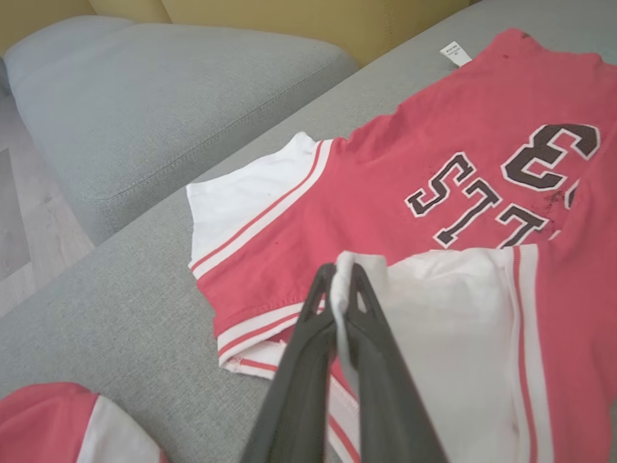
(1) So how far is the yellow backrest at pixel (313, 20) from point (434, 53)?
a. 14.6 inches b. 9.3 inches c. 5.9 inches d. 3.7 inches
Solution: a.
(2) Estimate the true distance between point (481, 128) and point (56, 218).
a. 228.4 inches b. 22.4 inches c. 48.6 inches d. 105.4 inches
Solution: c.
(3) is point (270, 201) further away than 20 inches from cam
a. No b. Yes
Solution: a.
(4) the depth at the yellow backrest at pixel (313, 20)?
a. 25.8 inches b. 153.7 inches c. 84.7 inches d. 46.7 inches
Solution: a.
(5) Answer this for the image: point (56, 218) closer to the camera than point (481, 128)?
a. Yes b. No
Solution: b.
